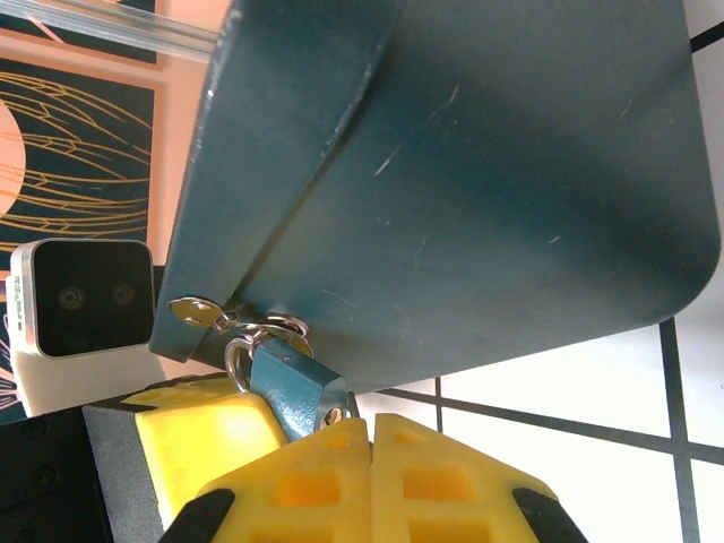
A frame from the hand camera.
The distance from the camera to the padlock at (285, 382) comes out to 10.8 centimeters.
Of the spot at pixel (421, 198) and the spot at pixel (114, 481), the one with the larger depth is the spot at pixel (114, 481).
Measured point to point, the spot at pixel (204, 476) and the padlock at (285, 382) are 3.2 centimeters apart.
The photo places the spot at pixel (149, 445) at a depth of 11.2 centimeters.
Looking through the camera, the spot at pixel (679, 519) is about 11.0 centimeters away.
